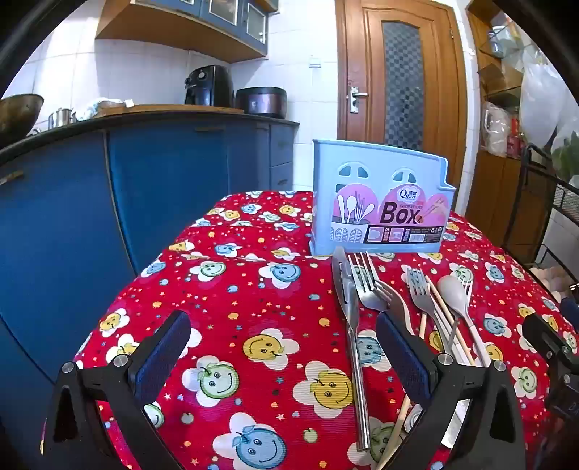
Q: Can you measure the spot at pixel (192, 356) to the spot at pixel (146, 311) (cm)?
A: 7.2
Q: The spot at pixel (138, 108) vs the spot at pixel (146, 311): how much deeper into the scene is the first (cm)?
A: 17.5
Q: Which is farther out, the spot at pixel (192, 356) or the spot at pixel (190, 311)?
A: spot at pixel (190, 311)
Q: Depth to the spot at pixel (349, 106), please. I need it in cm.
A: 114.7
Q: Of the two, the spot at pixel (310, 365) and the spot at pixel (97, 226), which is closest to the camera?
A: spot at pixel (310, 365)
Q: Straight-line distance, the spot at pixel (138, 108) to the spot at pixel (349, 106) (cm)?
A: 122.1
